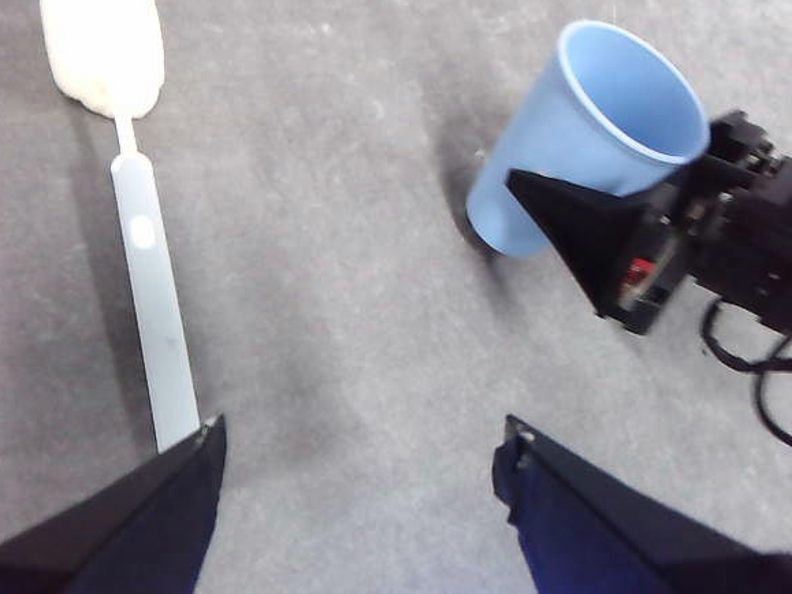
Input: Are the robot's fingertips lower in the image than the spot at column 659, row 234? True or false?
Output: True.
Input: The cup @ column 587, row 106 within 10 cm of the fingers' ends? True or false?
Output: false
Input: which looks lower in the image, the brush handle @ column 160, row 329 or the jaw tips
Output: In the image, the jaw tips appear lower than the brush handle @ column 160, row 329.
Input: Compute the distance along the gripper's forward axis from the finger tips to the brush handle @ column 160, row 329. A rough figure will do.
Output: Still 6 in.
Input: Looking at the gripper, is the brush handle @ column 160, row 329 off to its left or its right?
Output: The answer is left.
